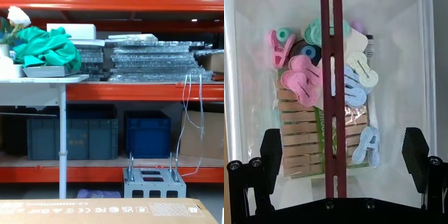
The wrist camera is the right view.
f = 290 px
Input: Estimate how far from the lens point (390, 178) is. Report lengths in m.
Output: 0.425m from the camera.
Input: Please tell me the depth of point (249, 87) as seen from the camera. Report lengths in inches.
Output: Approximately 15.5in.
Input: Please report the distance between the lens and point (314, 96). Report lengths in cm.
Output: Around 36.6cm.
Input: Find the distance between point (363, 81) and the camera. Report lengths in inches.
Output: 15.0in.
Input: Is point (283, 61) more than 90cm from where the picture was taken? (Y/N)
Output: N
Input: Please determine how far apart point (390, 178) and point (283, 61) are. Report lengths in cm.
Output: It's about 22.8cm.
